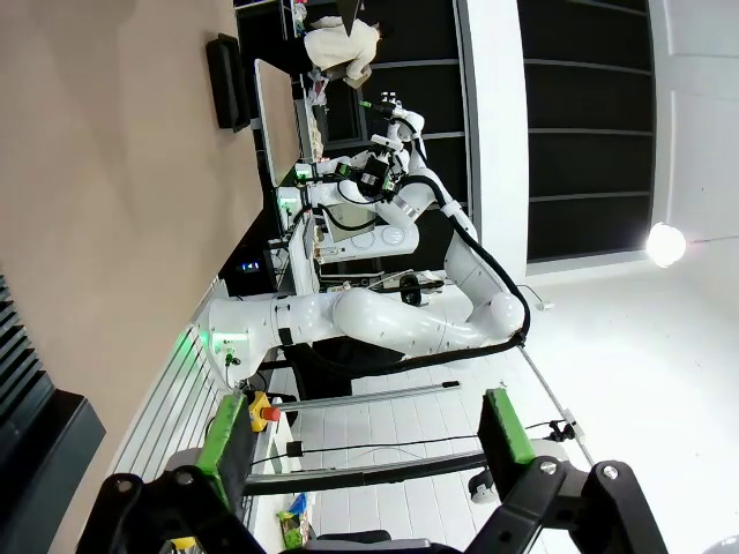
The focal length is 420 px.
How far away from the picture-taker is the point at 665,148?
177.30 inches

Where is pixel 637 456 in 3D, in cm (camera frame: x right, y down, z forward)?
(199.0, 128.1, 245.2)

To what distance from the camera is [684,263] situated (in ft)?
15.473

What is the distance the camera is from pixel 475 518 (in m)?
2.294

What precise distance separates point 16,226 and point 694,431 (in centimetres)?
381.2

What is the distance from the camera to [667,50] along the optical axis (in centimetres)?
385.5

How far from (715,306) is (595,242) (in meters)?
1.944

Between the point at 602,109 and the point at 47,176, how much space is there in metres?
5.729

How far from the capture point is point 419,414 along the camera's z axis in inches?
133.63

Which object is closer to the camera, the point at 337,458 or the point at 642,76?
the point at 337,458

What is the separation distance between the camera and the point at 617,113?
14.696 feet

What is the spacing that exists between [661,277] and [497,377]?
3083mm

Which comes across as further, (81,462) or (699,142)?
(699,142)

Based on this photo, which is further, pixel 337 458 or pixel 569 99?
pixel 569 99

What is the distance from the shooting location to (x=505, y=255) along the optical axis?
5.024 metres

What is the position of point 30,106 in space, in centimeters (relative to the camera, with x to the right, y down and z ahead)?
(-24.2, -12.6, 20.7)

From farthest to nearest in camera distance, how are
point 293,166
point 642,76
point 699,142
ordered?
point 642,76 → point 699,142 → point 293,166

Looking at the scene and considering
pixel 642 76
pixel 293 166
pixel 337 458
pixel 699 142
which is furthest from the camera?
pixel 642 76

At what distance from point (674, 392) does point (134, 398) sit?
3955 mm

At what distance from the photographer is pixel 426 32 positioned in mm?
4090

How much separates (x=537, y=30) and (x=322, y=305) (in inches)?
190.06

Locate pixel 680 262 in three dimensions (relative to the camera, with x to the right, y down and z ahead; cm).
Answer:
(443.8, -29.6, 478.1)

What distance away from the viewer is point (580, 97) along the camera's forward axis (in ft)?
14.384
